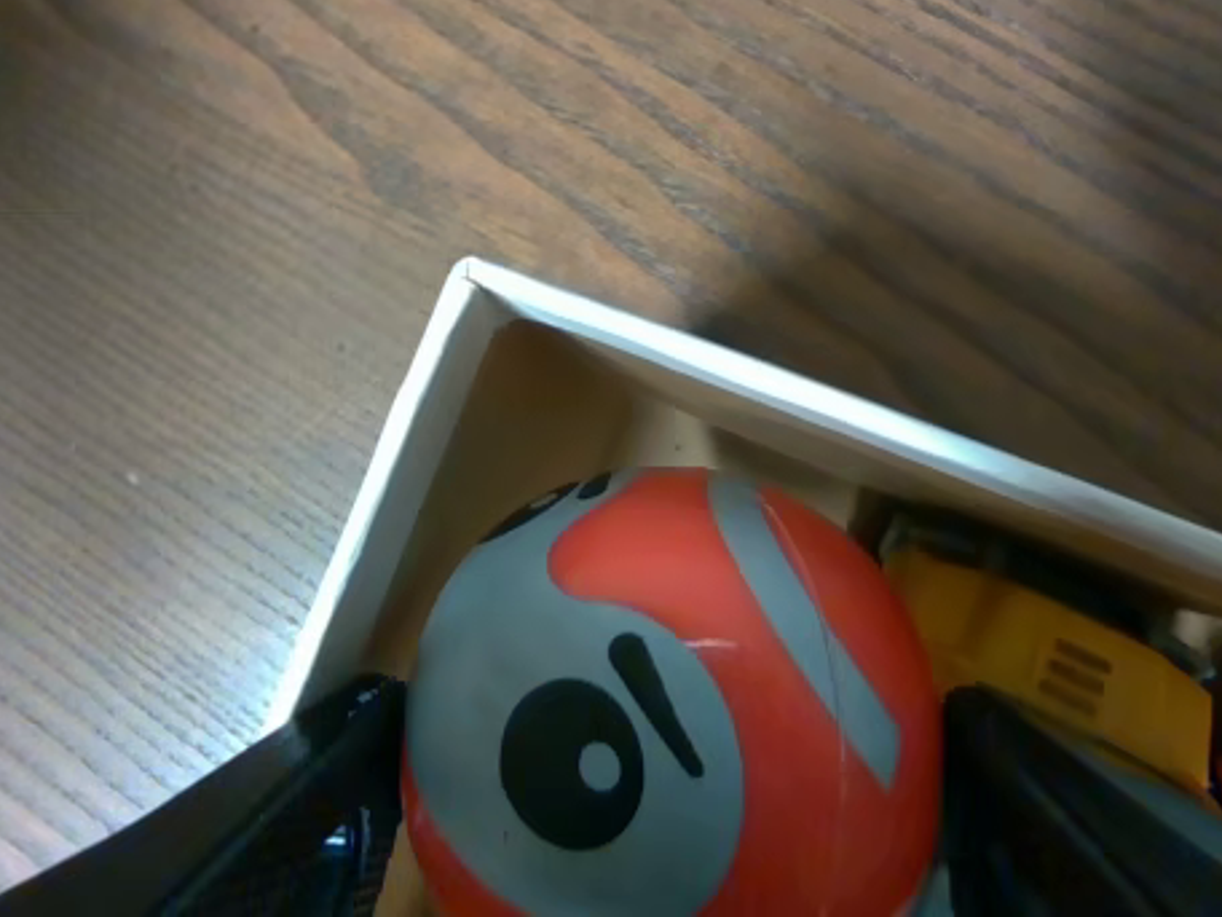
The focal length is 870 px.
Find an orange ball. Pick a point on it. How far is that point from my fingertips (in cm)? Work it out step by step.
Where the fingertips would meet: pixel (665, 750), depth: about 9.5 cm
Orange ball: pixel (671, 752), depth: about 7.8 cm
Forward = object depth - fingertip depth = 7.8 - 9.5 = -1.7 cm
Right of the fingertips: about 0.1 cm
Down from the fingertips: about -0.6 cm
Straight-line distance = sqrt(forward^2 + right^2 + down^2) = sqrt((-1.7)^2 + 0.1^2 + (-0.6)^2) = 1.8 cm
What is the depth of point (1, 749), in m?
0.194
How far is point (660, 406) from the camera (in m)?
0.179
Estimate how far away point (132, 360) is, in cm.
19.6
